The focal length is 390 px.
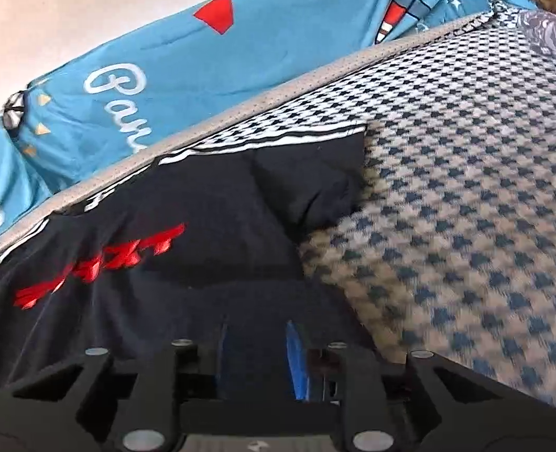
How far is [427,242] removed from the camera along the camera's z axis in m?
0.274

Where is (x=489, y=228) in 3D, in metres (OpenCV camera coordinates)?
(0.157, 0.001, 0.260)

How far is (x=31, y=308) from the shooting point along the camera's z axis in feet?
1.141

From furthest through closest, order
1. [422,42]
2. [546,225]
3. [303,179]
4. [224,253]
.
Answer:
[422,42], [303,179], [224,253], [546,225]

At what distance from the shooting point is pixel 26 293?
36.3 cm

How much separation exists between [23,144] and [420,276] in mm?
530

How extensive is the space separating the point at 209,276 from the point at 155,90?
1.060 ft

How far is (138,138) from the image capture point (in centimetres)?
51.9

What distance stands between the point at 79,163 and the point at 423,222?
0.456m

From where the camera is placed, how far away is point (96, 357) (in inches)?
3.14

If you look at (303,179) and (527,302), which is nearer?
(527,302)

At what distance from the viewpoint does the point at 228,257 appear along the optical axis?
12.56 inches

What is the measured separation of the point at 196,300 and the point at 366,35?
49.1 cm

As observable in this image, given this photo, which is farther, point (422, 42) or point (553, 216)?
point (422, 42)

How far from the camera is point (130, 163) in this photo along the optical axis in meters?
0.501

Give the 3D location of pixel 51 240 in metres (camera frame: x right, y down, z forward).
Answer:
(-0.273, 0.016, 0.418)

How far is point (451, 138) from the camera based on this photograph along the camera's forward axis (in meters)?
0.356

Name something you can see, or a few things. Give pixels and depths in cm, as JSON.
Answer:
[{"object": "T-shirt", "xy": [160, 289], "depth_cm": 31.2}, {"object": "bright blue cartoon-print bolster", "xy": [254, 43], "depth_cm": 52.1}]
